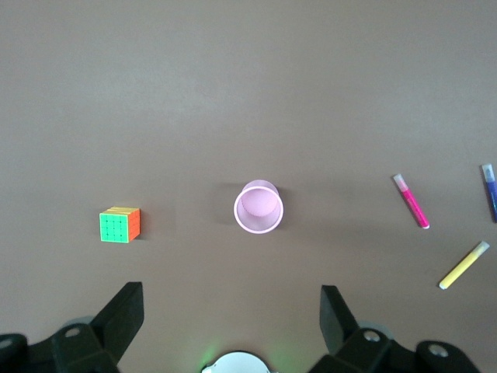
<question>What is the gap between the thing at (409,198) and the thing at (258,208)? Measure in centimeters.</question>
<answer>23</answer>
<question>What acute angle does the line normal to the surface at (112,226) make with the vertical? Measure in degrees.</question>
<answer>1</answer>
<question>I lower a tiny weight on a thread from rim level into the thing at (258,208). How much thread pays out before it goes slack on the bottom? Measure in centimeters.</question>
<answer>9</answer>
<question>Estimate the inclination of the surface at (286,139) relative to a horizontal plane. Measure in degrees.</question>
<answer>0</answer>
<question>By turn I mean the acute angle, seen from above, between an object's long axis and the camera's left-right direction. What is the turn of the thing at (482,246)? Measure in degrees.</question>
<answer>51</answer>
